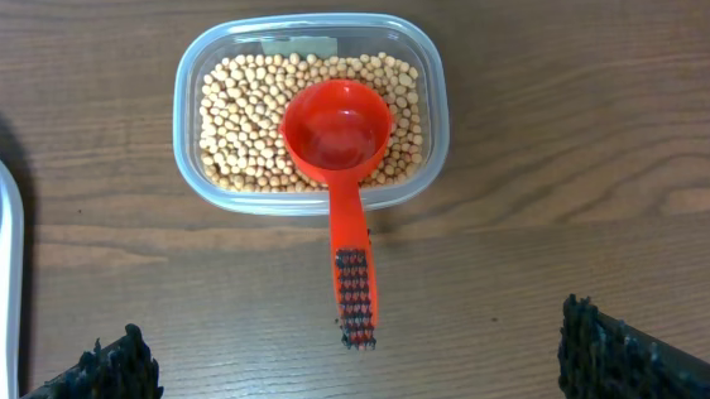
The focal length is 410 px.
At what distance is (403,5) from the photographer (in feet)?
1.102

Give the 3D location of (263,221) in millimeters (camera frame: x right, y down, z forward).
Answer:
(-68, 16, 300)

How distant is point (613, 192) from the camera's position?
312 millimetres

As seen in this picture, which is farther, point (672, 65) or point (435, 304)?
point (672, 65)

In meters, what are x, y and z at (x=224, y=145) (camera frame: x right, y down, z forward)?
(-0.080, -0.033, 0.248)

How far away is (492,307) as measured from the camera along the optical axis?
0.294 metres

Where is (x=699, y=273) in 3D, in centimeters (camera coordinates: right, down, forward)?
(25.1, 5.4, 30.3)

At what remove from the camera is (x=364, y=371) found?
28.3cm

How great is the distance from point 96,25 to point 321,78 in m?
0.203

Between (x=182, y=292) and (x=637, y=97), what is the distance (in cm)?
37.7

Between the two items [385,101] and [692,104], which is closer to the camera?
[385,101]

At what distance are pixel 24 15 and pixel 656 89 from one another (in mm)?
509

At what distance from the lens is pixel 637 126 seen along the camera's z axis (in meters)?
0.323

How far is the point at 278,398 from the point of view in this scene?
0.913 ft

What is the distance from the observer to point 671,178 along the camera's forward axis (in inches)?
12.43

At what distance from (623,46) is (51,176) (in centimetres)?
45.9

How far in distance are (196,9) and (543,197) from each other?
0.310 meters

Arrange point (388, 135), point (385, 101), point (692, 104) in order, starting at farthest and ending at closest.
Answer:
point (692, 104) > point (385, 101) > point (388, 135)

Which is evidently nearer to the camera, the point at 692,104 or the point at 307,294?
the point at 307,294

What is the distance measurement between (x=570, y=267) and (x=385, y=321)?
14.0 cm

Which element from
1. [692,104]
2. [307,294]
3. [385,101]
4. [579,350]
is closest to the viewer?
[579,350]

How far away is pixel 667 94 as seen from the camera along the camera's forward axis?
0.329 metres

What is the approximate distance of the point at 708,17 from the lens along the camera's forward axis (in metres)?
0.342
